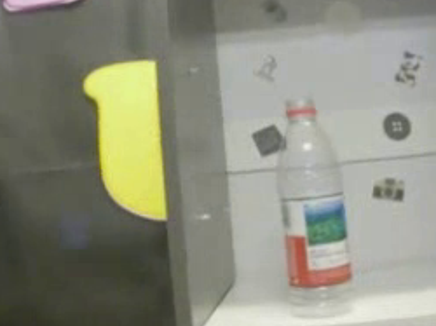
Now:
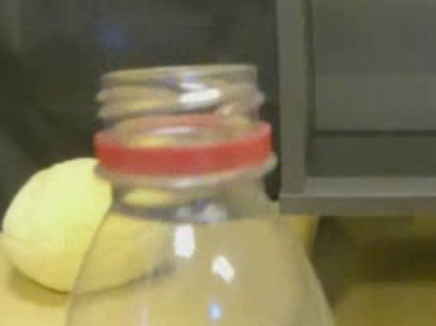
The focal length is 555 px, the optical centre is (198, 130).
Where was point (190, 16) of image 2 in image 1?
[139, 290]
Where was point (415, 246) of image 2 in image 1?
out of view
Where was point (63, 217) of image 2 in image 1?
out of view
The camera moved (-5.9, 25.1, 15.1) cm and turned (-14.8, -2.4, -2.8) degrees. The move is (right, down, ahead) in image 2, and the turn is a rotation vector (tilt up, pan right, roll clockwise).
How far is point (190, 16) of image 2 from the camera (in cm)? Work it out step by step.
In image 1: (139, 290)
Lens distortion: too large to triangulate
Estimated depth ≈ 83.1 cm
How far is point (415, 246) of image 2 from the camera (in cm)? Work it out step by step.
In image 1: out of view, so can't triangulate
Estimated depth ≈ 57.0 cm
